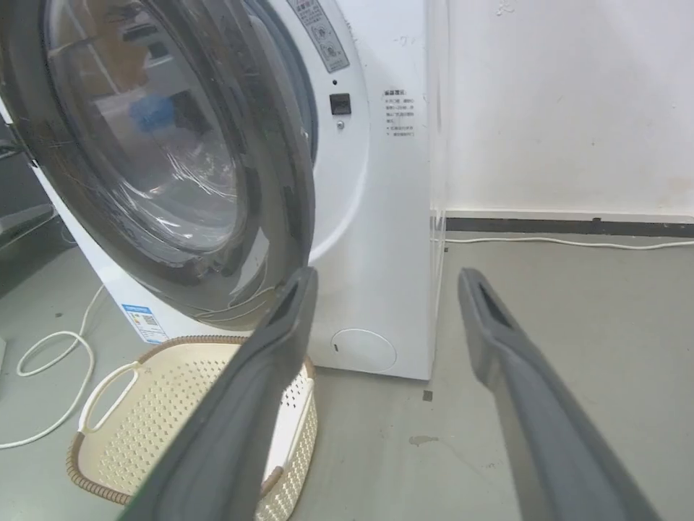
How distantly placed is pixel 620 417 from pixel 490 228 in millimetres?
571

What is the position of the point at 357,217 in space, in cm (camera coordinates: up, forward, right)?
(5.4, 44.6, 1.3)

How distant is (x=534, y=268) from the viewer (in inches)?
33.19

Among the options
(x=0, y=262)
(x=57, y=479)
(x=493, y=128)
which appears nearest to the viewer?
(x=57, y=479)

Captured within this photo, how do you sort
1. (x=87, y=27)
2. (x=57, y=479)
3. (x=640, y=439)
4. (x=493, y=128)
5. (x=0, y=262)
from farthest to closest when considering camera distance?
(x=0, y=262), (x=493, y=128), (x=57, y=479), (x=640, y=439), (x=87, y=27)

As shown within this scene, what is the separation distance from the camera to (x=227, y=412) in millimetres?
68

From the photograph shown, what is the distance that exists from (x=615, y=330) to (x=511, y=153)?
47.1 centimetres

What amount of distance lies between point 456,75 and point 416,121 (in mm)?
553

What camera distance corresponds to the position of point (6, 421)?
28.13 inches

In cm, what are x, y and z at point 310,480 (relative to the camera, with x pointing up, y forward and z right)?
(-33.4, 54.0, -5.6)

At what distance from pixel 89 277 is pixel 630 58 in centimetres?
152.4

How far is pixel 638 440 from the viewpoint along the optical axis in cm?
49.3

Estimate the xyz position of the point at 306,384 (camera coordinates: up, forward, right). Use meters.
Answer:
(-0.170, 0.493, -0.055)

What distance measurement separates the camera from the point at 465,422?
56.8 centimetres

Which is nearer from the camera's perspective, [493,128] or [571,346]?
[571,346]

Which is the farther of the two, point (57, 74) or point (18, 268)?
point (18, 268)

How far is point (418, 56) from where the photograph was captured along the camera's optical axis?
32.2 centimetres

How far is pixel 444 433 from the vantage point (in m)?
0.561

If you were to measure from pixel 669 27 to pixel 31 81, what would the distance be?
1.086 m

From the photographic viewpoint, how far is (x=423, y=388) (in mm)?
634

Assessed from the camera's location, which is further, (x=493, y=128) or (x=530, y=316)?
(x=493, y=128)

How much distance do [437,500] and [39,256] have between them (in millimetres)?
1493

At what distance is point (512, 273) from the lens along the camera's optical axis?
843mm
